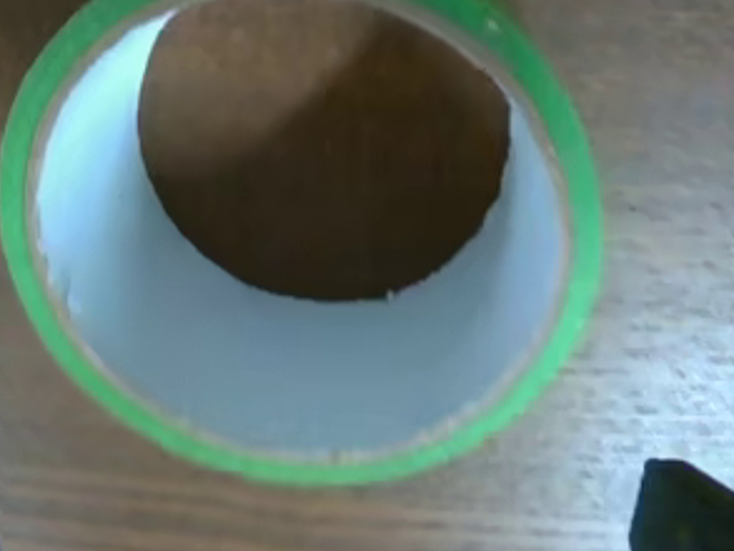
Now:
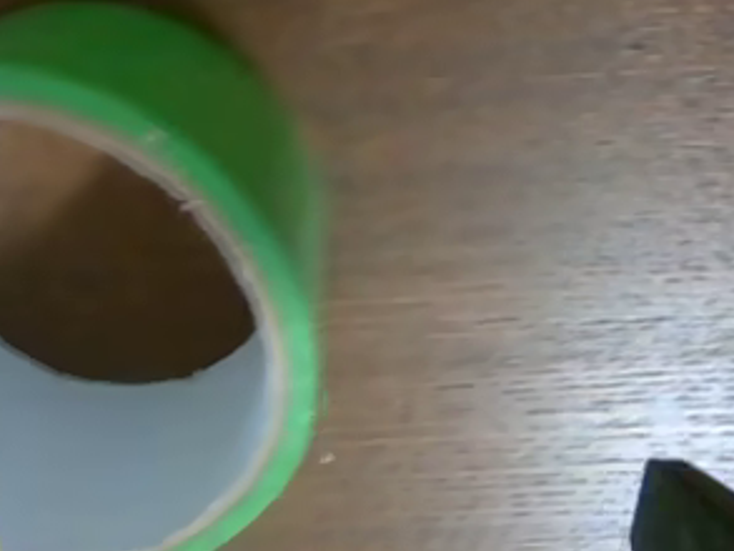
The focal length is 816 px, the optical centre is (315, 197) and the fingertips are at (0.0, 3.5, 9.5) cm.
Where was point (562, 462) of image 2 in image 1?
out of view
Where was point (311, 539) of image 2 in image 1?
[475, 469]
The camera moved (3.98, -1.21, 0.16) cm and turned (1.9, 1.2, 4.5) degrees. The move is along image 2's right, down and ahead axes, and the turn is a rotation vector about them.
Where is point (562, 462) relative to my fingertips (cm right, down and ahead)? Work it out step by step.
Same point in image 1: out of view, so can't triangulate
Estimated depth: about 18.2 cm
Right of the camera = (x - centre x) * depth / focal length = (562 - 315) * 18.2 / 816 = 5.5 cm
Down from the camera = (y - centre y) * depth / focal length = (462 - 197) * 18.2 / 816 = 5.9 cm
From the fingertips = (right, down, depth) - fingertips = (5.5, 5.9, 18.2) - (0.0, 3.5, 9.5) = (5.5, 2.4, 8.7) cm
Between the fingers? no
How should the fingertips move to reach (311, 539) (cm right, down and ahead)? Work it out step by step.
Same point in image 1: (475, 469)
Lens distortion: small
Without the rotation = (475, 469) rotated by (-1.9, -1.2, -4.5) degrees = (481, 485)
Parallax in x = 481 - 311 = 170 px
Pixels from centre = 481 - 315 = 166 px
Depth = (focal length * move right - pixels from centre * move ahead) / parallax = (816 * 3.98 - 166 * 0.16) / 170 = (3247.68 - 26.56) / 170 = 3221.12 / 170 = 18.9 cm
Right of the camera = (x - centre x) * depth / focal length = (311 - 315) * 18.9 / 816 = -0.1 cm
Down from the camera = (y - centre y) * depth / focal length = (539 - 197) * 18.9 / 816 = 7.9 cm
From the fingertips = (right, down, depth) - fingertips = (-0.1, 7.9, 18.9) - (0.0, 3.5, 9.5) = (-0.1, 4.4, 9.4) cm
Between the fingers? no
